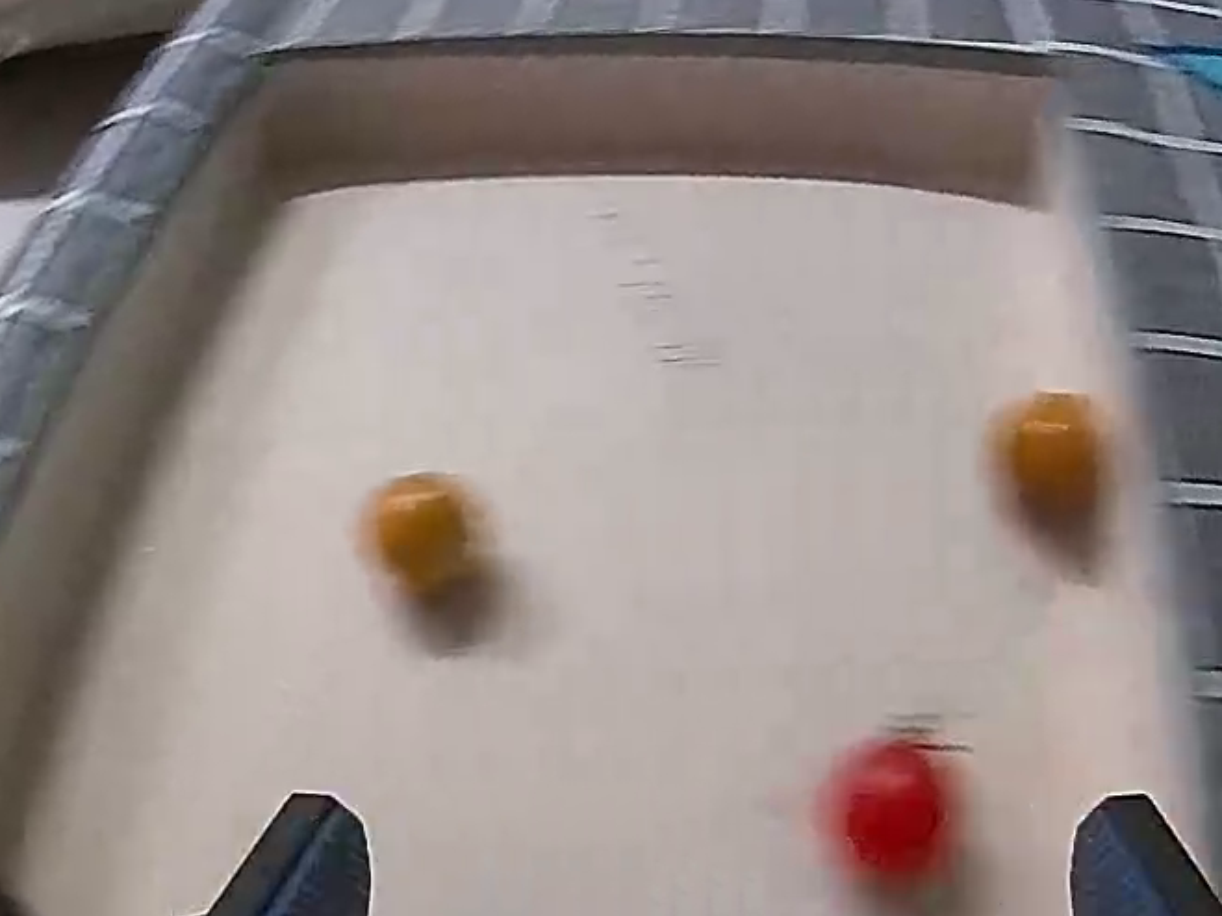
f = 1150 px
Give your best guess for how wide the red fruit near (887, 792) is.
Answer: roughly 1.8 centimeters
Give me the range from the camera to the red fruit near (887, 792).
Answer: roughly 16.3 centimeters
